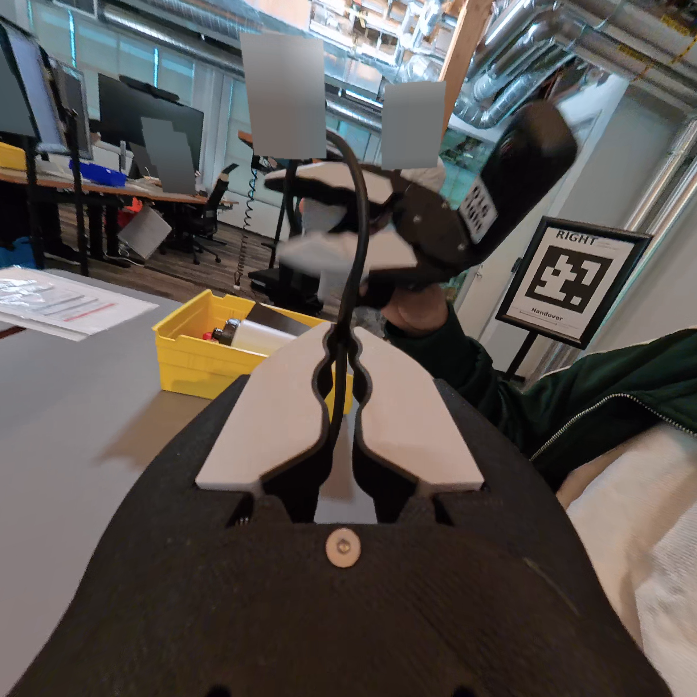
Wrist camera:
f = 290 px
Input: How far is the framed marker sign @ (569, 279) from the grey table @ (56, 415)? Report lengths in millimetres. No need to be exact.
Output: 1102 millimetres
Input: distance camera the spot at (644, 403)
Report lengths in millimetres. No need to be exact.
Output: 282 millimetres
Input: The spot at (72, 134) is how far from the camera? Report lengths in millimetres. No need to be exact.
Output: 1164 millimetres
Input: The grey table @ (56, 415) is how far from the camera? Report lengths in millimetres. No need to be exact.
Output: 344 millimetres
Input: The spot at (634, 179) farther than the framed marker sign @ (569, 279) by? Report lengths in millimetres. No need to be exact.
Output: 1586 millimetres
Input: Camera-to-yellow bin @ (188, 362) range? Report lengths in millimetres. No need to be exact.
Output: 407 millimetres
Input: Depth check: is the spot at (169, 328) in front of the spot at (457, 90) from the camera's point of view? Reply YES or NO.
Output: YES
